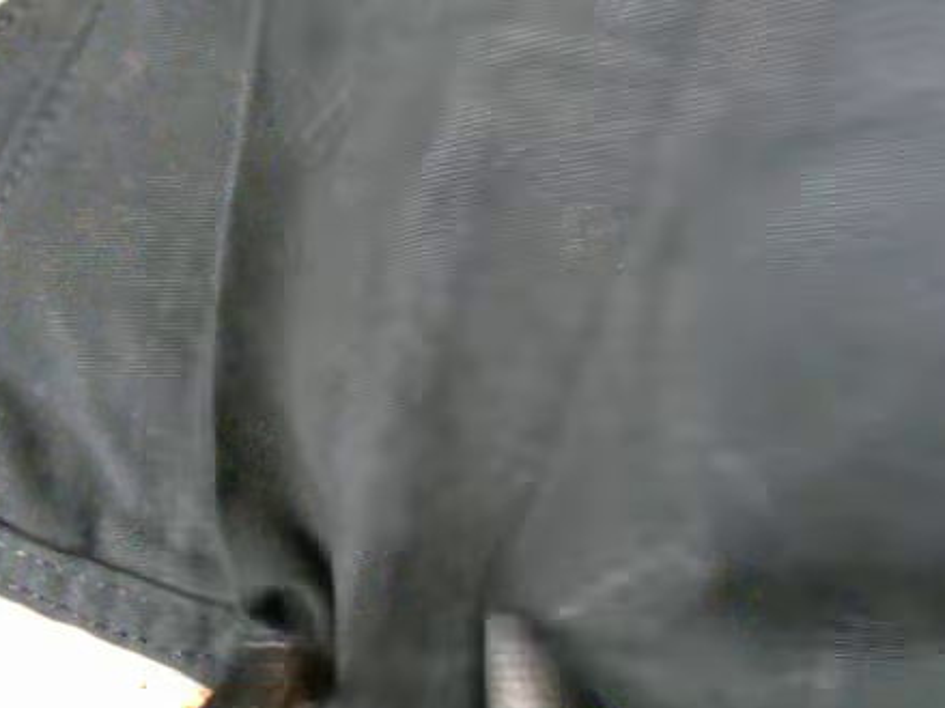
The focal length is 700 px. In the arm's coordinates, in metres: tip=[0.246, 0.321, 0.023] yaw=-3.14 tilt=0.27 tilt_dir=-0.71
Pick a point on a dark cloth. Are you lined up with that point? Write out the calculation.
Dark cloth: at (597, 323)
Where the gripper would land: (446, 554)
Offset right in the picture ≈ 0.022 m
Offset up in the picture ≈ 0.041 m
Picture right, in the arm's axes = (cos(yaw), sin(yaw)) = (cos(-3.14), sin(-3.14)) = (-1.000, -0.002)
Picture up, in the arm's axes = (-sin(yaw), cos(yaw)) = (0.002, -1.000)
Move = offset right × picture right + offset up × picture up = 0.022 × (-1.000, -0.002) + 0.041 × (0.002, -1.000) = (-0.022, -0.041) m
Target = tip + move = (0.246, 0.321) + (-0.022, -0.041) = (0.224, 0.280) m
Distance to move = √((-0.022)² + (-0.041)²) = 0.047 m
Lined up (within 0.02 m)? 0.047 ≥ 0.02, so no
